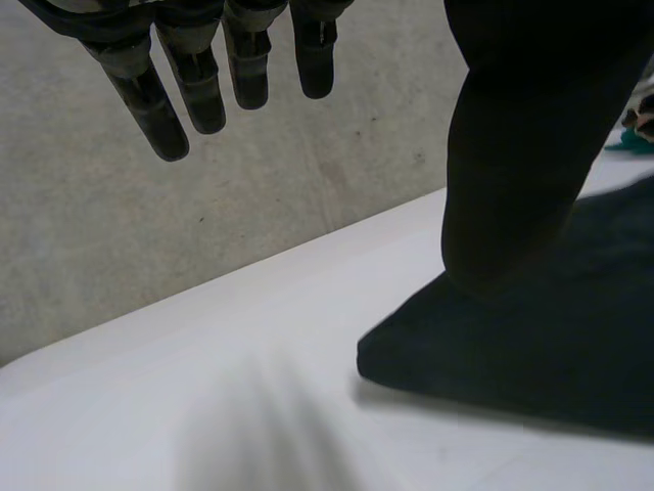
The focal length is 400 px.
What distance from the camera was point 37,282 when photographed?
1.933ft

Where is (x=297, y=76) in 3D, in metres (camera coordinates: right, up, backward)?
(-0.050, 0.287, -0.665)

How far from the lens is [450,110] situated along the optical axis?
0.782 meters

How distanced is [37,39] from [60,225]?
0.830 feet

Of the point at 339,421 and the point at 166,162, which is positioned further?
the point at 166,162

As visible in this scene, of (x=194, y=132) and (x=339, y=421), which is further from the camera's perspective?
(x=194, y=132)

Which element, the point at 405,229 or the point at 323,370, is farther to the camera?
the point at 405,229

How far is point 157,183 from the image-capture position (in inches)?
24.47

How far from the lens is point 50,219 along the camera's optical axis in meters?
0.580

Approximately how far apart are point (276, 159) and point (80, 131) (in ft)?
0.953

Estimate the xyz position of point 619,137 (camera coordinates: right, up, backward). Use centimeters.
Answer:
(51.6, 19.7, -70.2)

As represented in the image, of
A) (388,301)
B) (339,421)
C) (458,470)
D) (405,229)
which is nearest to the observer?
(458,470)

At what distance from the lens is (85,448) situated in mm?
333

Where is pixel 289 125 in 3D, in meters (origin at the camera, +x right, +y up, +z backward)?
(-0.065, 0.209, -0.677)

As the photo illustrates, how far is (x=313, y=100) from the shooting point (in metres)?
0.684

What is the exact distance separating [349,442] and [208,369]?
0.634 feet

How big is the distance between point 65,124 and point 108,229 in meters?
0.159

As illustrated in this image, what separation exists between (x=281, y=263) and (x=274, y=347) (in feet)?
0.869

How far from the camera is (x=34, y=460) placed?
1.125 ft

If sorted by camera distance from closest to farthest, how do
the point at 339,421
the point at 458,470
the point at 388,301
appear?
the point at 458,470
the point at 339,421
the point at 388,301

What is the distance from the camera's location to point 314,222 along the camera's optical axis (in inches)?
28.59

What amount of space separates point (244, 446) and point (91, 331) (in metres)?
0.451

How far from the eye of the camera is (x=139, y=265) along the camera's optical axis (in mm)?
635
